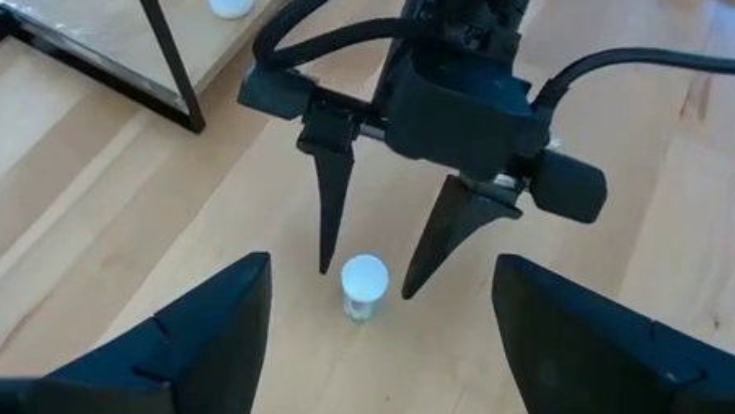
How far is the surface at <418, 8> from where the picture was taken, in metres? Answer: 0.239
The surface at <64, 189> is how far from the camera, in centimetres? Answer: 37.1
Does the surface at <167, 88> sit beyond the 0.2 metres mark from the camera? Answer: yes
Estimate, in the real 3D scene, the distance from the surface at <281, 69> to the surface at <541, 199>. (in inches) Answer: 5.5
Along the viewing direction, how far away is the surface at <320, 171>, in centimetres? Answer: 26.4
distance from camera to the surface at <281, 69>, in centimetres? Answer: 24.1
